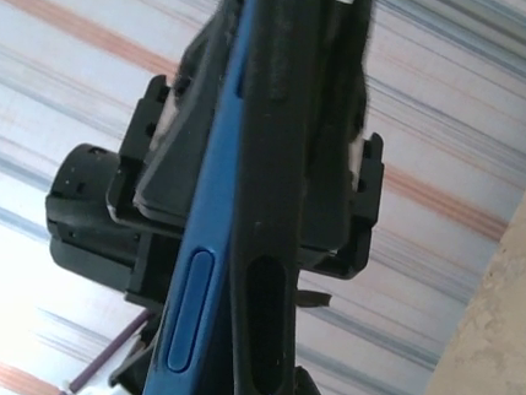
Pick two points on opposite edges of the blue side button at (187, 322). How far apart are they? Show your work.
True size: about 2.1 cm
Edges: (175, 372), (204, 252)
Size in pixels = sqrt((204 - 175)^2 + (372 - 252)^2) = 123 px
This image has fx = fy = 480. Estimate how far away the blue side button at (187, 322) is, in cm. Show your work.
Depth = focal length * true size / size in pixels = 480 * 2.1 / 123 = 8.2 cm
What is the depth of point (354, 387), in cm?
75.0
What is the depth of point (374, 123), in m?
0.711
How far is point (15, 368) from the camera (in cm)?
73.7
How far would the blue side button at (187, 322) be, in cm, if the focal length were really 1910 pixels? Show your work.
Depth = focal length * true size / size in pixels = 1910 * 2.1 / 123 = 32.6 cm
